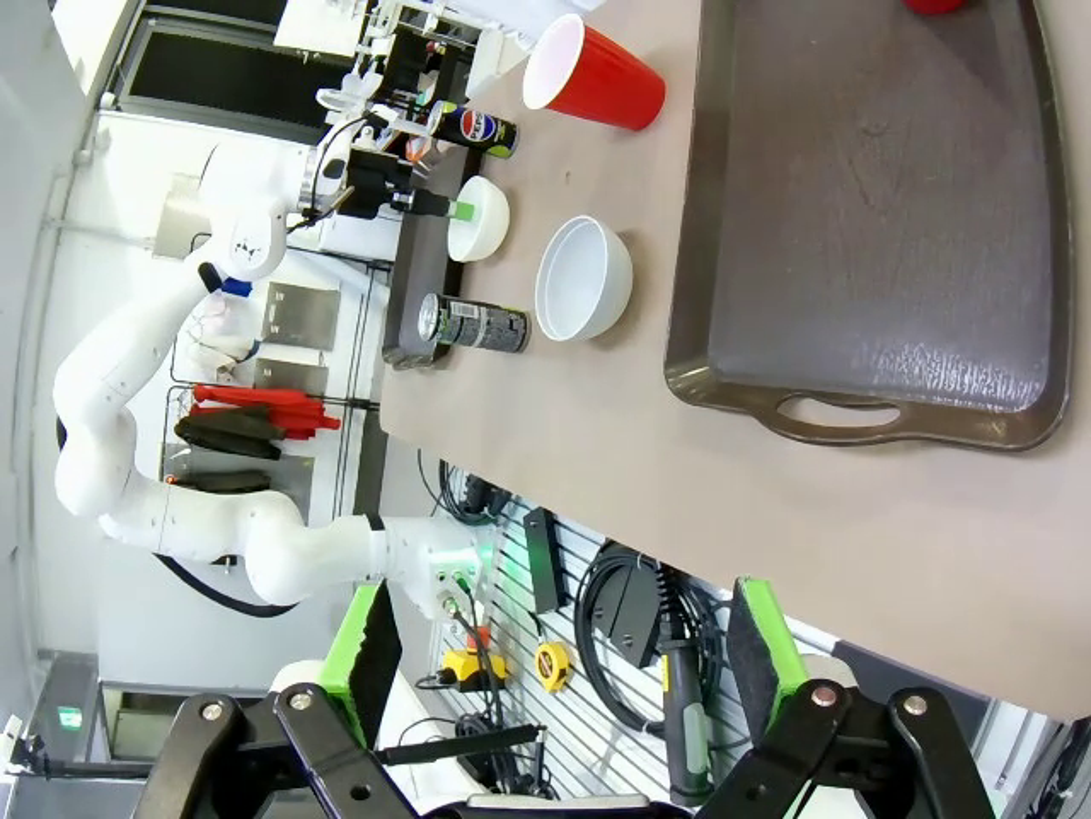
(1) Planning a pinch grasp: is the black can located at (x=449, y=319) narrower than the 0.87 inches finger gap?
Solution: nope
